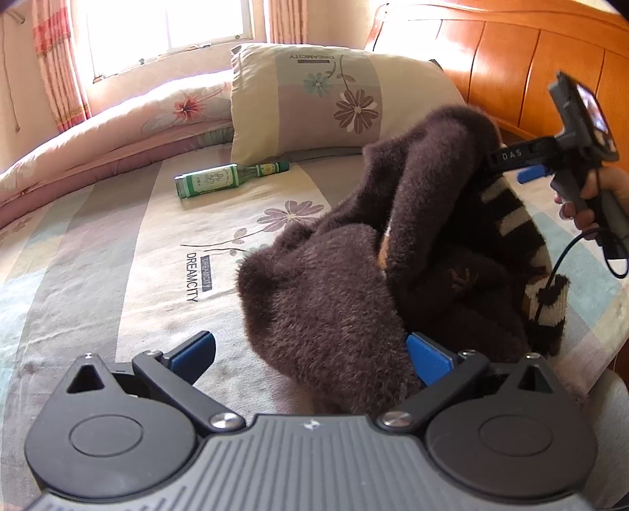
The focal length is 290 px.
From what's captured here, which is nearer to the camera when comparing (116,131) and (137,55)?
(116,131)

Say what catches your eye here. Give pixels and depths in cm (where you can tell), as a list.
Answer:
- fuzzy dark-brown garment (334, 298)
- striped knit cuff (511, 212)
- flowered pillow (334, 98): 56.3 cm
- rolled quilt (117, 126): 61.5 cm
- green bottle (220, 179): 54.2 cm
- bed sheet (117, 275): 37.8 cm

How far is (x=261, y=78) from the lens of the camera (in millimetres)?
554

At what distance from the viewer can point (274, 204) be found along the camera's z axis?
1.642 ft

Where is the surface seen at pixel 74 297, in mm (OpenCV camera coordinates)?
(-367, 51, 346)

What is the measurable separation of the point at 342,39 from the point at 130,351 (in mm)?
2455

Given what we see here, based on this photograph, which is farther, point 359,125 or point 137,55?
point 137,55

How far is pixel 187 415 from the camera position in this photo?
6.3 centimetres

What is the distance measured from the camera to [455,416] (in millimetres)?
57

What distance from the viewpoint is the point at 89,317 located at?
12.44 inches

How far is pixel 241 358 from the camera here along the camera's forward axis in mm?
276

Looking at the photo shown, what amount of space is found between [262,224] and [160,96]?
0.549m

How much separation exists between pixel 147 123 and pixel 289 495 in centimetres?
84.7

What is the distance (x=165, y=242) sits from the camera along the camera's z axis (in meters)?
0.433

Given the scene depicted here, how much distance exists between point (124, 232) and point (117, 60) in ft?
7.446

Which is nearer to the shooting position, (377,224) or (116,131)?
(377,224)

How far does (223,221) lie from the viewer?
18.50 inches

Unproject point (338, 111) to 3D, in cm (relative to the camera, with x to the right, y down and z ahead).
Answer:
(5.8, -32.9, 57.3)
